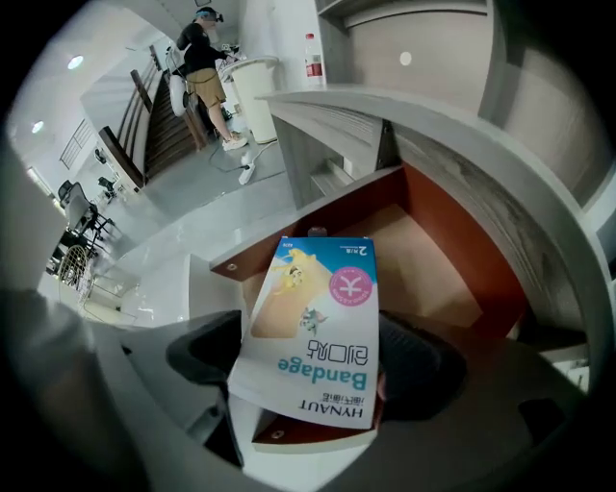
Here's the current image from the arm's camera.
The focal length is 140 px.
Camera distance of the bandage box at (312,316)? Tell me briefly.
Estimated at 3.2 inches.
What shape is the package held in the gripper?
It is a flat rectangular box.
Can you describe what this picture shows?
A gripper holds a small bandage box over an open drawer with reddish-brown sides, while a person in tan shorts stands near a staircase in the background.
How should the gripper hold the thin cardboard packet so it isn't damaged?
Gently by its sides, without crushing it.
